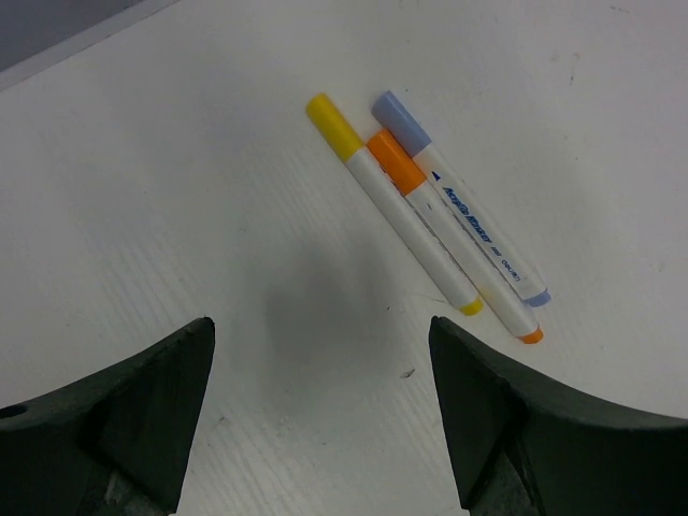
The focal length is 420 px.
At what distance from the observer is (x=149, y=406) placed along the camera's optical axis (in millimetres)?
97

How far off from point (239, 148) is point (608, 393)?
0.712 ft

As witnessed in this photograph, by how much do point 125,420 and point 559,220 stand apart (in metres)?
0.198

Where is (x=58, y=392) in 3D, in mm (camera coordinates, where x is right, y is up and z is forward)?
(-60, -27, 85)

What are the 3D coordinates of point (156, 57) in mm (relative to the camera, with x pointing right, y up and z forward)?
(-90, 94, 192)

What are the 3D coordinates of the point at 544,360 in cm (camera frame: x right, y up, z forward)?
(9.5, -4.9, 20.5)

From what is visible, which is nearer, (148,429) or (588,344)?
(148,429)

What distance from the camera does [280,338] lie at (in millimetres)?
197

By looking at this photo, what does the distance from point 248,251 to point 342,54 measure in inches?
4.05

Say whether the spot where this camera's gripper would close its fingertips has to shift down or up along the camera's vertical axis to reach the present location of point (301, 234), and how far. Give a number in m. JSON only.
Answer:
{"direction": "up", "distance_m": 0.037}

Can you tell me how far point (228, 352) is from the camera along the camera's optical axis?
0.195m

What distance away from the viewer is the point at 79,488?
0.070 meters

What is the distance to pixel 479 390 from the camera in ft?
0.324

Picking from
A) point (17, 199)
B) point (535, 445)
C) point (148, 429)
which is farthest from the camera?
point (17, 199)

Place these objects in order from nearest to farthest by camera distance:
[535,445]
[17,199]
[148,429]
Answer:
1. [535,445]
2. [148,429]
3. [17,199]

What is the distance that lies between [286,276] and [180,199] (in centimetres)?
6.1

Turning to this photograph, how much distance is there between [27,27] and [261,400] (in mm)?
201

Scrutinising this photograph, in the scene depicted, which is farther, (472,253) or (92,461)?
(472,253)

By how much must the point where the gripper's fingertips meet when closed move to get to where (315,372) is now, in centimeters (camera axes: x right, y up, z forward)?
(-0.8, -2.8, 5.0)

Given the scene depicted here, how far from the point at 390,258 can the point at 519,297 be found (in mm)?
64

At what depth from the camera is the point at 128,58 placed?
0.191 meters

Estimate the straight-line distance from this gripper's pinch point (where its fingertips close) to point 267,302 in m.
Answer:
0.057

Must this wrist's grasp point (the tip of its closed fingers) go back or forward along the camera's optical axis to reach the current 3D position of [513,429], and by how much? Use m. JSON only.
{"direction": "back", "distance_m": 0.068}

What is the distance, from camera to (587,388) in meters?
0.207

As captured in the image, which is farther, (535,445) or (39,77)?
(39,77)

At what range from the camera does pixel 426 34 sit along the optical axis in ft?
0.655

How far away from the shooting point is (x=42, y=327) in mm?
190
